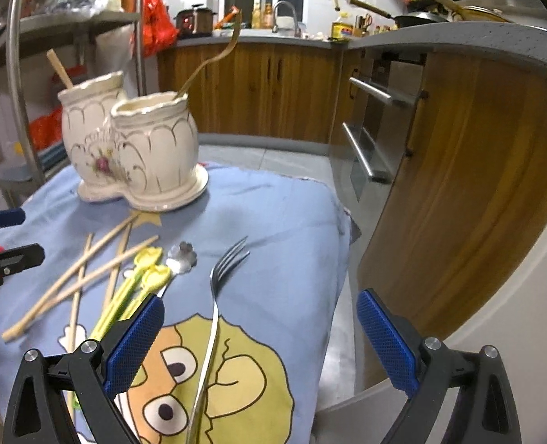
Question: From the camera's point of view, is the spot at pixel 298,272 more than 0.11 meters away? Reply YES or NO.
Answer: YES

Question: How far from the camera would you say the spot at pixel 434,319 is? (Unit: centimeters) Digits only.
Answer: 28.1

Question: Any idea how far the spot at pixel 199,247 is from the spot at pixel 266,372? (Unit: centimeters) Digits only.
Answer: 12.4

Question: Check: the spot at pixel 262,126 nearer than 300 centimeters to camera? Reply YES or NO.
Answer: YES

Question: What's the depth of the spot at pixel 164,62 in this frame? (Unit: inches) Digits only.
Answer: 48.8

